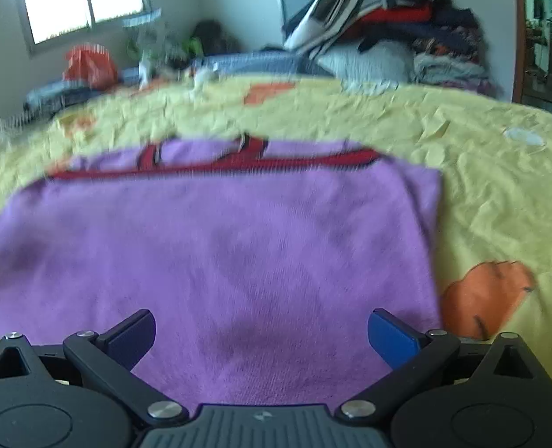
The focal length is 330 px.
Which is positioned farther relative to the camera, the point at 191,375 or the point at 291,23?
the point at 291,23

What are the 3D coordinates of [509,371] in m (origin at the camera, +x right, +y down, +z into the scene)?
(0.066, 0.040, 0.067)

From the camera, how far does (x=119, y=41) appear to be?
208.6 cm

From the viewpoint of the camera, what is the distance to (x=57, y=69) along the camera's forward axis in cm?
177.0

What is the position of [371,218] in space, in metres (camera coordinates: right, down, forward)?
(0.067, -0.004, 0.222)

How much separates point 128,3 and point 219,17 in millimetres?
879

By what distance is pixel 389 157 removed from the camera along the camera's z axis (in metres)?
0.298

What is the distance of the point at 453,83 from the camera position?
1565mm

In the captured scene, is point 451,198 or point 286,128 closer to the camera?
point 451,198

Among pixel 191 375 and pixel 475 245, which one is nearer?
pixel 191 375

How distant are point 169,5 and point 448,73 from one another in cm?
233.2

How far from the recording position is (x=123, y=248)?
0.235 metres

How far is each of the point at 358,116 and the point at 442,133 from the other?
4.70 inches

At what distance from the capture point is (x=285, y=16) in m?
2.266

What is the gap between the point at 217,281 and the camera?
7.87 inches

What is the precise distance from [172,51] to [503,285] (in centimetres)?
269.4

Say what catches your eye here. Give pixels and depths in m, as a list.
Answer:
- yellow sheet [509,187]: 0.242 m

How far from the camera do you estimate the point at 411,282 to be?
0.559 ft
